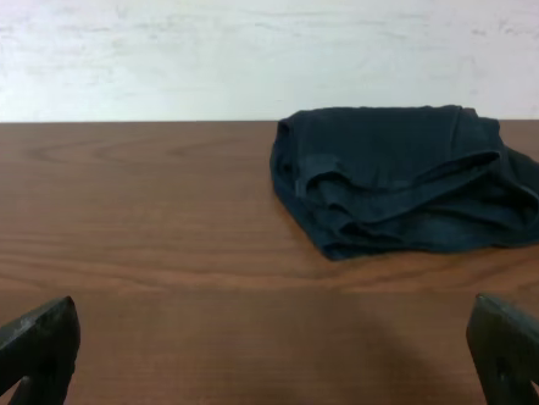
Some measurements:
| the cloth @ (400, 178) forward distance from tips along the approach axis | 29 cm |
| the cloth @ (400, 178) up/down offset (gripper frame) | Down: 9 cm |
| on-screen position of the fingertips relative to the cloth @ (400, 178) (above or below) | Below |
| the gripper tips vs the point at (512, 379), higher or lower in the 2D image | Higher |
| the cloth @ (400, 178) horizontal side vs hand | Right |
